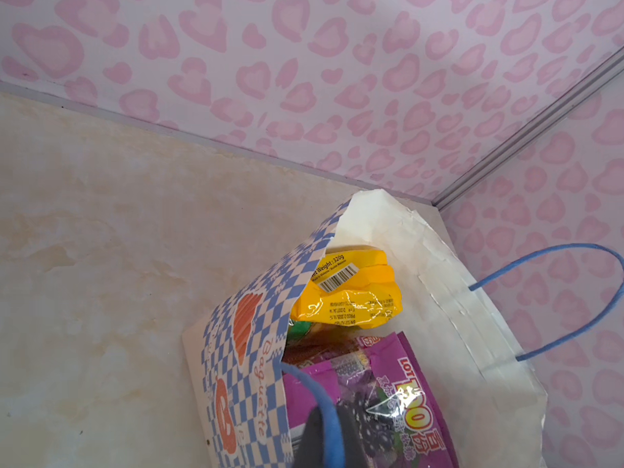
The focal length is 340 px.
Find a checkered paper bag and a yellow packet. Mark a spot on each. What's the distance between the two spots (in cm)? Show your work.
Checkered paper bag: at (487, 391), depth ≈ 32.8 cm
Yellow packet: at (351, 295), depth ≈ 32.7 cm
Difference across the image ≈ 15.7 cm
Depth difference = 32.8 − 32.7 = 0.1 cm
Distance = √(difference across the image² + depth difference²) = √(15.7² + 0.1²) = 15.7 cm
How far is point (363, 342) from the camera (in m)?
0.360
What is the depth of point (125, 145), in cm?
50.7
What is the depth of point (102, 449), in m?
0.329
